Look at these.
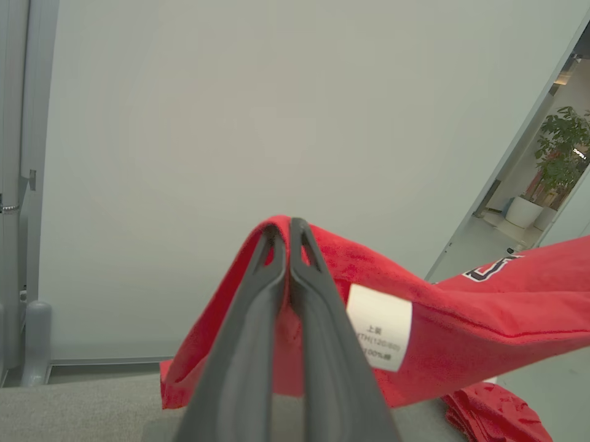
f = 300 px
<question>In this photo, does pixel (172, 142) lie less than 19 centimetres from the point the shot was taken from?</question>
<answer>No</answer>
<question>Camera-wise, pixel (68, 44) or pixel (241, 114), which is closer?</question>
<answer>Pixel (68, 44)</answer>
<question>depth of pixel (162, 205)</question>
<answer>50 centimetres</answer>
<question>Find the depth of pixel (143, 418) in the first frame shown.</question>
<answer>31 centimetres</answer>
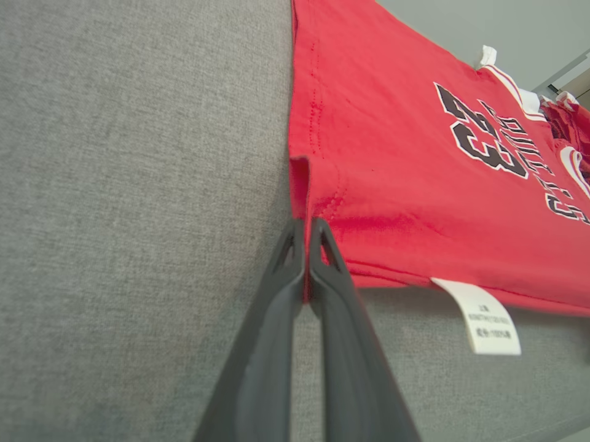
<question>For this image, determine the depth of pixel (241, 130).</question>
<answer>14 centimetres</answer>
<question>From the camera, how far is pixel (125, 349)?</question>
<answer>10 centimetres</answer>
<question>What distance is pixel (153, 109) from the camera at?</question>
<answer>12 centimetres</answer>
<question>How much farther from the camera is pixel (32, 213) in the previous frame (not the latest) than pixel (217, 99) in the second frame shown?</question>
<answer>29 centimetres</answer>
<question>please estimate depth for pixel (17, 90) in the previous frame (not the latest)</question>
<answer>34 centimetres</answer>
